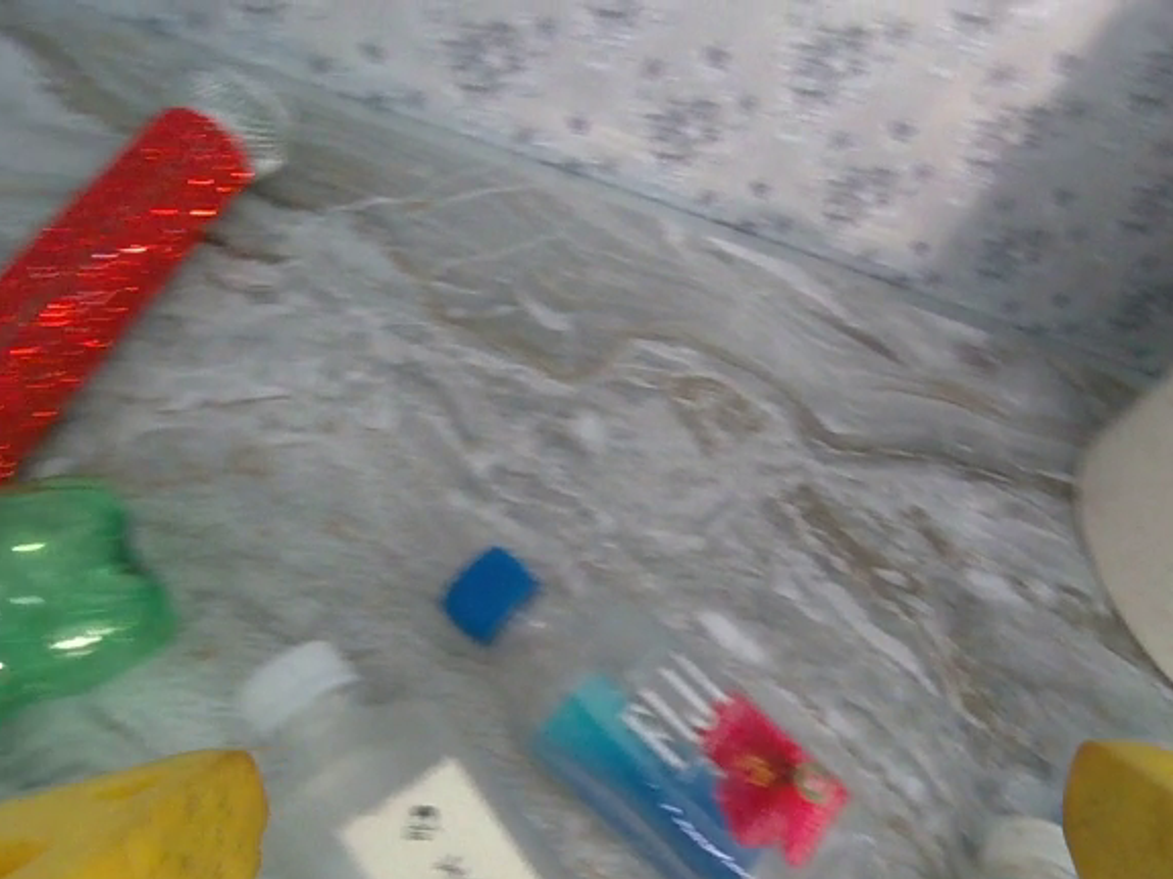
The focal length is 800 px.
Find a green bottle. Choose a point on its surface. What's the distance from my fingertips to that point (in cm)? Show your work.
Where the fingertips would meet: pixel (659, 791), depth ≈ 9.3 cm
Green bottle: pixel (58, 592), depth ≈ 20.9 cm
Forward = object depth − fingertip depth = 20.9 − 9.3 = 11.6 cm
Right of the fingertips ≈ -15.7 cm
Down from the fingertips ≈ -0.8 cm
Distance = √(forward² + right² + down²) = √(11.6² + (-15.7)² + (-0.8)²) = 19.5 cm
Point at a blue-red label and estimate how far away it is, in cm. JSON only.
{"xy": [680, 765], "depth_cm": 24.1}
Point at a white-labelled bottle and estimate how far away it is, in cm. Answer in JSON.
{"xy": [445, 867], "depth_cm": 20.0}
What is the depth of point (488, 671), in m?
0.290
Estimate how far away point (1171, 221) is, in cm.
49.5
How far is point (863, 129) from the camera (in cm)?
45.5
